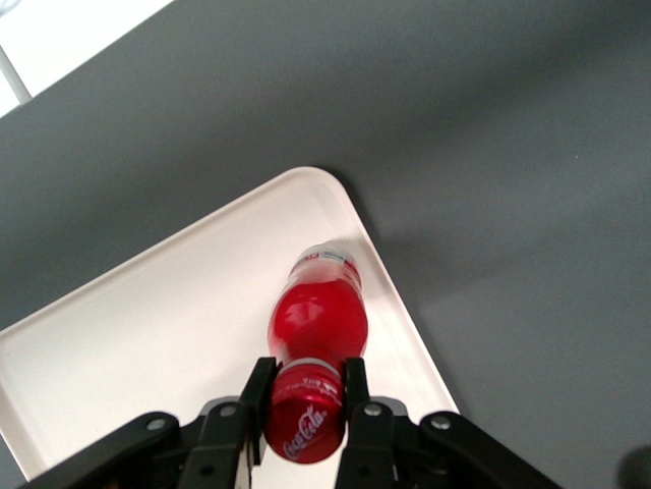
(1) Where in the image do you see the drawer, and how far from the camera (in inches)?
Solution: I can't find the drawer in this picture.
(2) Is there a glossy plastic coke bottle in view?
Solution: Yes
